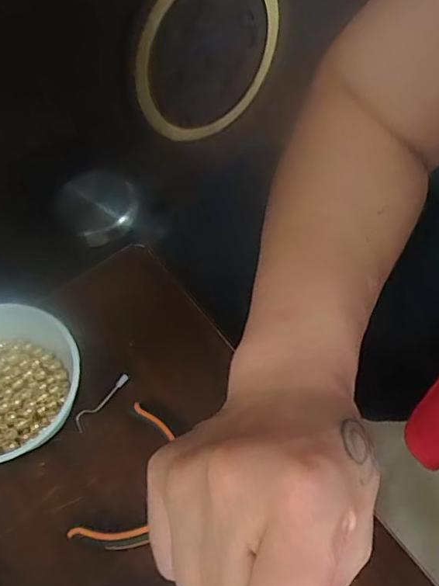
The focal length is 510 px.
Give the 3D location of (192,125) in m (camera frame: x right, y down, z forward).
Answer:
(-0.034, -0.213, 0.720)

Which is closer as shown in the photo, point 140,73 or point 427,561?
point 140,73

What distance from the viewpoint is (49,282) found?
0.703m

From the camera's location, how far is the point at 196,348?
0.401 meters

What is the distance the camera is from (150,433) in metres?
0.347

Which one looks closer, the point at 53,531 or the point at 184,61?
the point at 53,531

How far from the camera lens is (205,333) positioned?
40.9cm

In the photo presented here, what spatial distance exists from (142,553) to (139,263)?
225 millimetres

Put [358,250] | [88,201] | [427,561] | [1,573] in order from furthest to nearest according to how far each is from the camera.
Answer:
[427,561], [88,201], [1,573], [358,250]

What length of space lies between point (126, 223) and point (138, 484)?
35.0 centimetres

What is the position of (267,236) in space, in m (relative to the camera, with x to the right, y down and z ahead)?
(0.025, -0.028, 0.277)

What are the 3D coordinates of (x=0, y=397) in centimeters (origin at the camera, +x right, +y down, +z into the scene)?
(-15.9, 7.8, 36.9)

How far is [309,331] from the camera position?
8.43 inches

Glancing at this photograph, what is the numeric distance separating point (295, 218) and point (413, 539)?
0.665 m

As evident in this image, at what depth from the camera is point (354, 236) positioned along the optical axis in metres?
0.253

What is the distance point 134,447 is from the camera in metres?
0.345

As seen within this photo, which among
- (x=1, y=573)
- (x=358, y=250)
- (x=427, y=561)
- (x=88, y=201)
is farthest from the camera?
(x=427, y=561)

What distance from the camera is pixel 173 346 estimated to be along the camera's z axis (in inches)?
15.76

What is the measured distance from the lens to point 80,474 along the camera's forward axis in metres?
0.342

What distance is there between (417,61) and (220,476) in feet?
0.710

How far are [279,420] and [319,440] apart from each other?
1.9 centimetres

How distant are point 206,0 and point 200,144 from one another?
167mm

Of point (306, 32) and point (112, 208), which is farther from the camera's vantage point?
point (306, 32)
